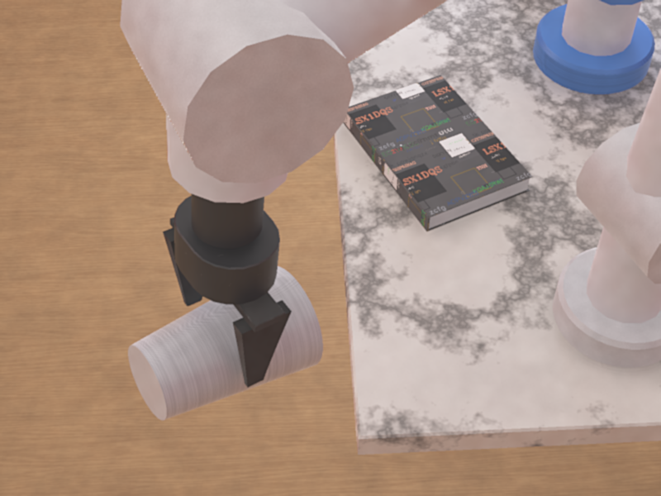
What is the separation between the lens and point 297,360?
67.2cm

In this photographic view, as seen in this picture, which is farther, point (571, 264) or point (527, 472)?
point (527, 472)

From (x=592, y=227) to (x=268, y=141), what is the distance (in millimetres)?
568

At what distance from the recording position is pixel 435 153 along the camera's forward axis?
102.0 cm

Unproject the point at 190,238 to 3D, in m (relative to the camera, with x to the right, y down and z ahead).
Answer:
(-0.081, -0.005, 0.584)

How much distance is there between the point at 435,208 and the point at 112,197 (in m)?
1.144

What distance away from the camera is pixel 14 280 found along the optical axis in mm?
1846

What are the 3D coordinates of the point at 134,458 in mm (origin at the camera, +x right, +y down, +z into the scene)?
(-313, 336, 1609)

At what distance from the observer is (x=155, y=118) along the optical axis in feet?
6.990

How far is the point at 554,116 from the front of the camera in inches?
42.74

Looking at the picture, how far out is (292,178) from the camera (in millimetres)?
2014

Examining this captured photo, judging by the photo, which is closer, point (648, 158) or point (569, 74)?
point (648, 158)

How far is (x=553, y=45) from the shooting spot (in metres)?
1.109

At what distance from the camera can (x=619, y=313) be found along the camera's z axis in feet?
2.813

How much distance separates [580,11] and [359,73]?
0.247 meters

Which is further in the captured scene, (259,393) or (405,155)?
(259,393)

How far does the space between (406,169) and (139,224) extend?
1.031 m
